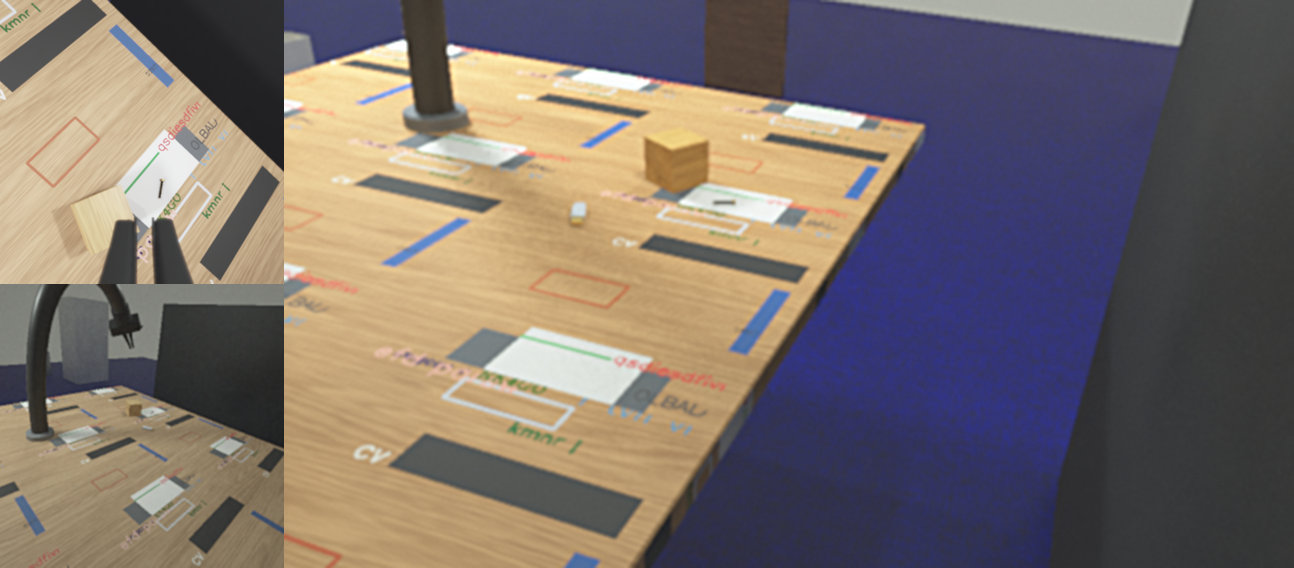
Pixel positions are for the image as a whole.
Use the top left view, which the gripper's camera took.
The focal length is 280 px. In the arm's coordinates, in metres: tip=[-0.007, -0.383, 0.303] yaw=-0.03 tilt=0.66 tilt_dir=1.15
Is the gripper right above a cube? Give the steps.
Cube: at (101, 217)
Going straight down, the gripper lands at: (84, 211)
Offset right in the picture ≈ 0.018 m
Offset up in the picture ≈ -0.005 m
Picture right, in the arm's axes = (cos(yaw), sin(yaw)) = (cos(-0.03), sin(-0.03)) = (1.000, -0.030)
Picture up, in the arm's axes = (-sin(yaw), cos(yaw)) = (0.030, 1.000)
Move = offset right * picture right + offset up * picture up = 0.018 * (1.000, -0.030) + (-0.005) * (0.030, 1.000) = (0.018, -0.006) m
New position = tip + move = (-0.007, -0.383) + (0.018, -0.006) = (0.011, -0.389) m
Distance to move = sqrt(0.018^2 + (-0.006)^2) = 0.019 m
Lined up (within 0.02 m)? 0.019 < 0.02, so yes
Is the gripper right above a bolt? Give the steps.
Bolt: at (161, 187)
Going straight down, the gripper lands at: (84, 211)
Offset right in the picture ≈ 0.111 m
Offset up in the picture ≈ 0.029 m
Picture right, in the arm's axes = (cos(yaw), sin(yaw)) = (cos(-0.03), sin(-0.03)) = (1.000, -0.030)
Picture up, in the arm's axes = (-sin(yaw), cos(yaw)) = (0.030, 1.000)
Move = offset right * picture right + offset up * picture up = 0.111 * (1.000, -0.030) + 0.029 * (0.030, 1.000) = (0.112, 0.026) m
New position = tip + move = (-0.007, -0.383) + (0.112, 0.026) = (0.105, -0.357) m
Distance to move = sqrt(0.112^2 + 0.026^2) = 0.115 m
Lined up (within 0.02 m)? 0.115 >= 0.02, so no
